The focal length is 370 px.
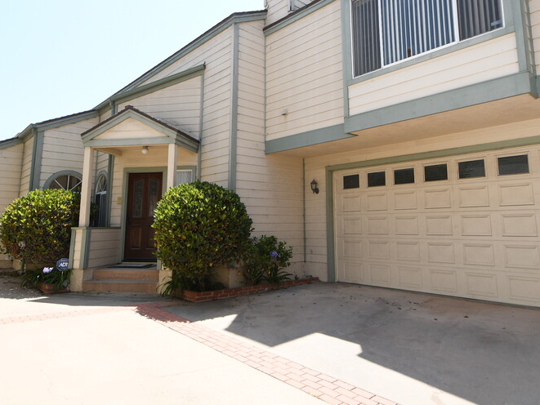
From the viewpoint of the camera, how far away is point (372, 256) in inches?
293

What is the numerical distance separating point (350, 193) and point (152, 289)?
4.43m

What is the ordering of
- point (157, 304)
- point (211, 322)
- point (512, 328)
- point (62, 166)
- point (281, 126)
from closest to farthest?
point (512, 328)
point (211, 322)
point (157, 304)
point (281, 126)
point (62, 166)

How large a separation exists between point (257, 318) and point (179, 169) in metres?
4.37

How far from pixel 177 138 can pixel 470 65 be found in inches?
217

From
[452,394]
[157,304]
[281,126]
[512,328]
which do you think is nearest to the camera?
[452,394]

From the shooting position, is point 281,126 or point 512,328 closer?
point 512,328

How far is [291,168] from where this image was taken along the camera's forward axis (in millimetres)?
8573

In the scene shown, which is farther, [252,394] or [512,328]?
[512,328]

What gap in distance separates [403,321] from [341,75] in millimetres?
4301

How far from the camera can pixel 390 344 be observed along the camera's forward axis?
4.32m

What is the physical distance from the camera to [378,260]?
7.35 meters

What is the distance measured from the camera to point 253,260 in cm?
747

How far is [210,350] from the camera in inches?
170

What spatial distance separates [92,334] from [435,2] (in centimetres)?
641

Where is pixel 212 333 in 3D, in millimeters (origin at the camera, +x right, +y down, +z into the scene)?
(-710, 1634, 4935)

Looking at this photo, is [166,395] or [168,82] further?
[168,82]

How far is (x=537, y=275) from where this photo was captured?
537 cm

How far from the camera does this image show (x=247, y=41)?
807 centimetres

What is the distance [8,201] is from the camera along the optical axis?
38.8 feet

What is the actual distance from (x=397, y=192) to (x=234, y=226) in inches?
124

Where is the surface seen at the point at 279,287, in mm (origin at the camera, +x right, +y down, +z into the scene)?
(209, 1644, 7575)

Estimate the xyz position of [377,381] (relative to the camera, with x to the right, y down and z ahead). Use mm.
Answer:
(956, 1576, 3421)
